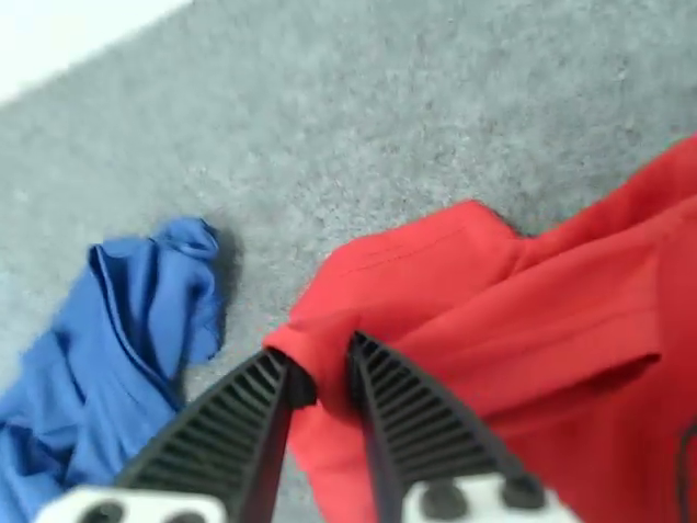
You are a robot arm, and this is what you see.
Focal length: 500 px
- What's the depth of the point at x=65, y=238 in this frame?
- 13.2 in
- What's the depth of the point at x=687, y=23 in this frame?
- 8.1 in
- What's the depth of the point at x=584, y=116 in this frame?
- 8.4 in
